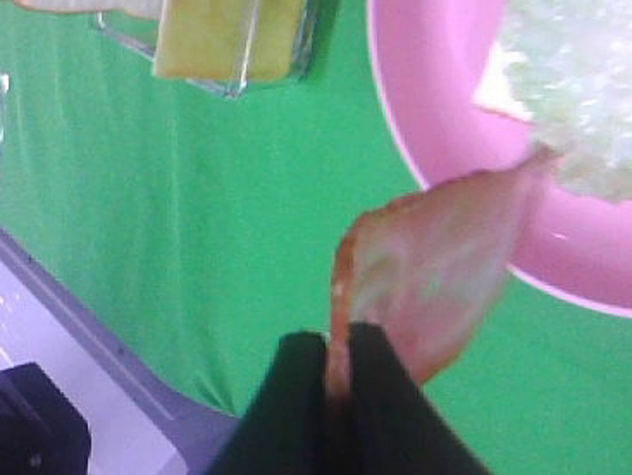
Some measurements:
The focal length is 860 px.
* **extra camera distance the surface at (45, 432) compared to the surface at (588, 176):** 28.9 cm
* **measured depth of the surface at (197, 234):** 49.2 cm
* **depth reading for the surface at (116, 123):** 53.8 cm
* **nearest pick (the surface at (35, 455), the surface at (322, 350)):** The surface at (322, 350)
